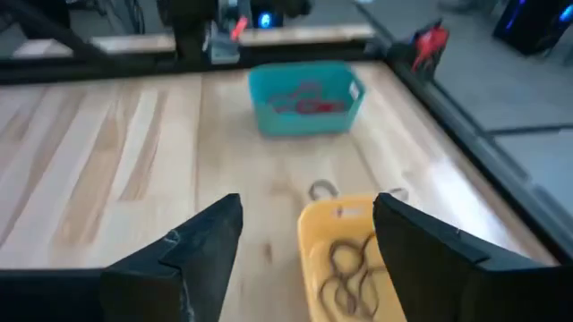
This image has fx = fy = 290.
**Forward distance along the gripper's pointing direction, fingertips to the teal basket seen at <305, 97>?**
372 mm.

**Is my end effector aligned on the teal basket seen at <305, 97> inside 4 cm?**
Yes.

